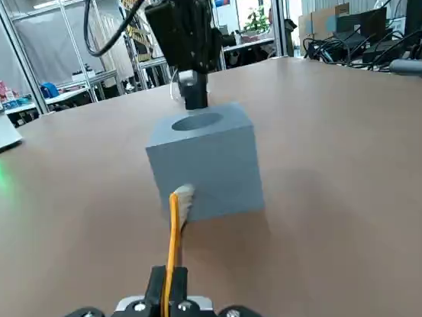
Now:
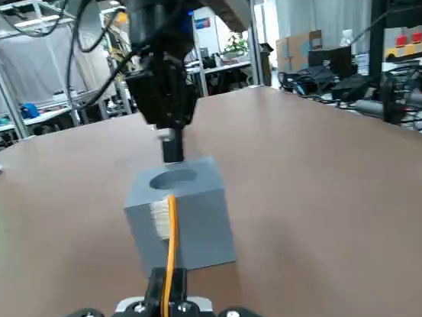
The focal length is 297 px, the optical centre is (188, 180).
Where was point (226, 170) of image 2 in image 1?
hidden
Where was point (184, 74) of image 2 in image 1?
[208, 14]
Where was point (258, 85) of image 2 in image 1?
[281, 56]
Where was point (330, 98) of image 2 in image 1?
[361, 62]
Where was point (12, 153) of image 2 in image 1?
[33, 126]
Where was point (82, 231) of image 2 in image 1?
[101, 187]
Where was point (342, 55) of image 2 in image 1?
[375, 19]
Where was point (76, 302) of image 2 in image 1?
[96, 247]
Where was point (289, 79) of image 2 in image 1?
[315, 47]
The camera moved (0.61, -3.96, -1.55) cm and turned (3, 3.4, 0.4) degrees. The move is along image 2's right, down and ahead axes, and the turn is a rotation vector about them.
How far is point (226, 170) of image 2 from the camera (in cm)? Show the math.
Same point in image 1: hidden, so can't triangulate
Estimated depth ≈ 50.9 cm
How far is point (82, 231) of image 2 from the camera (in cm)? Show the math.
Same point in image 1: (101, 187)
Lens distortion: small
Without the rotation = (101, 187) rotated by (-3, -3.4, -0.4) degrees = (81, 204)
Parallax in y = 204 - 231 = -27 px
Pixels from centre = 204 - 180 = 24 px
Depth = (focal length × move down - pixels from centre × move ahead) / parallax = (297 × (-3.96) - 24 × (-1.55)) / (-27) = (-1176.12 - (-37.2)) / (-27) = -1138.92 / (-27) = 42.2 cm
